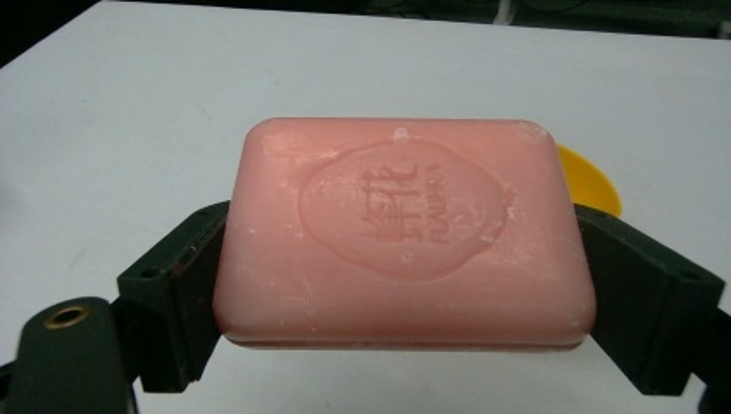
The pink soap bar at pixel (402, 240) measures five centimetres across.
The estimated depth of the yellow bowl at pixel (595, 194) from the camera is eighteen centimetres.
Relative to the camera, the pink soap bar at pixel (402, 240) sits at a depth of eight centimetres.
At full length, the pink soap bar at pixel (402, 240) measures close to seven centimetres.
